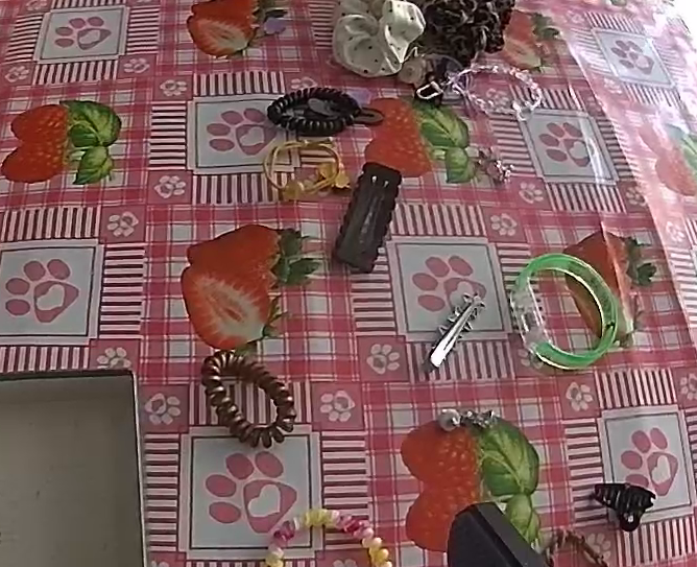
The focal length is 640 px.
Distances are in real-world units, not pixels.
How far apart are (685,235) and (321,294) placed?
0.997 feet

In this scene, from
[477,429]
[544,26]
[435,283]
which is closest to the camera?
[477,429]

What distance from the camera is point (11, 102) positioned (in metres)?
0.427

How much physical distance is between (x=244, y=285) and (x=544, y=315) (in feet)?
0.638

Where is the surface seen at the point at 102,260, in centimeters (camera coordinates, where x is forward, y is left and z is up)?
(37.7, 15.1, 1.5)

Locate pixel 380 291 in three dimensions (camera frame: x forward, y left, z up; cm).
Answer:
(39.7, -2.0, -0.5)

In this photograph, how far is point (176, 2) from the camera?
19.81 inches

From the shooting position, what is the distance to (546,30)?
0.554 m

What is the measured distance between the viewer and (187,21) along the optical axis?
493 millimetres

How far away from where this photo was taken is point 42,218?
38.4cm

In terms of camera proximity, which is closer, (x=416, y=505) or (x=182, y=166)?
(x=416, y=505)

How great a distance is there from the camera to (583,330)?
41.1 cm

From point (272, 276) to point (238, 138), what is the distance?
0.364 feet

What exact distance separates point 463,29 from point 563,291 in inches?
8.89

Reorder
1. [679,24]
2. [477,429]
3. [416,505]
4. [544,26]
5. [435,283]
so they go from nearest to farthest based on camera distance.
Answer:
[416,505] < [477,429] < [435,283] < [544,26] < [679,24]

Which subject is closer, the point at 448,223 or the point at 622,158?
the point at 448,223

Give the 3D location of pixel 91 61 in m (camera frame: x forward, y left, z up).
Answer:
(0.459, 0.194, 0.180)

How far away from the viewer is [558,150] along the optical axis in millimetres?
482

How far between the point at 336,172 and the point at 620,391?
236 millimetres

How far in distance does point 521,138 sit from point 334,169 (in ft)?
0.522

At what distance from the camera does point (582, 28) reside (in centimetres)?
57.0

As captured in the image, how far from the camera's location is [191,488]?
32.4 cm

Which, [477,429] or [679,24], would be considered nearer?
[477,429]
